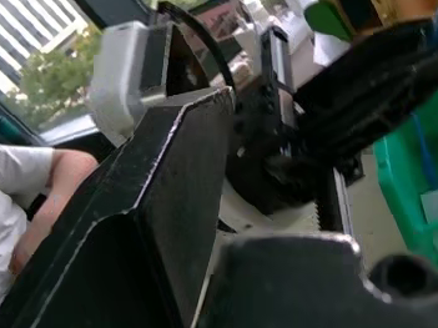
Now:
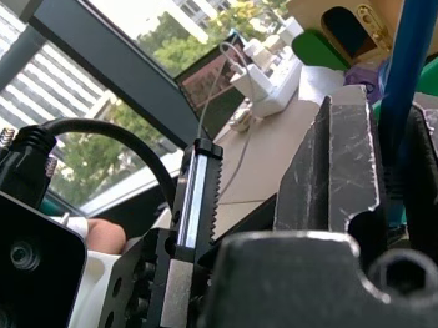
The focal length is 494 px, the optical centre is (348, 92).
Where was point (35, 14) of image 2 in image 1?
out of view
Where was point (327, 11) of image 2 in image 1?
out of view
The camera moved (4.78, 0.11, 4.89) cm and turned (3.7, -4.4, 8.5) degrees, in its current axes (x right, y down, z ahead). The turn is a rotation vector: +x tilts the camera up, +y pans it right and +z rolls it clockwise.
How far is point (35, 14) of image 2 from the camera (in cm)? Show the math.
In image 1: out of view, so can't triangulate
Depth by eye ~ 128.8 cm
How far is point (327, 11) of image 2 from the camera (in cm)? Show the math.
In image 1: out of view, so can't triangulate
Depth by eye ~ 58.6 cm
